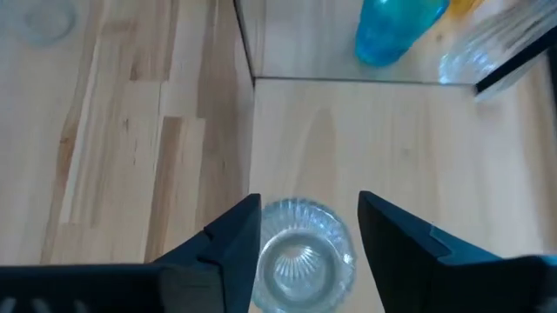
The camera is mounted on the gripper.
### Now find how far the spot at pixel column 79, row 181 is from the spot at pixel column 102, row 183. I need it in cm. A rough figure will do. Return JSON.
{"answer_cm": 2}

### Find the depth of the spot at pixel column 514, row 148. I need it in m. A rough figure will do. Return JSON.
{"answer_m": 0.28}

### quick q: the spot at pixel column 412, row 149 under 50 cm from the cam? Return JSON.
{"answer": true}

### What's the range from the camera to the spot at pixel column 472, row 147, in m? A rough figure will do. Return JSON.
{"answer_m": 0.24}

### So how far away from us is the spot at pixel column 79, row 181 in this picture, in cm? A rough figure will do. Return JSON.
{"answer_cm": 28}

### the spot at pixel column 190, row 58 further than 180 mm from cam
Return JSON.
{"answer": true}

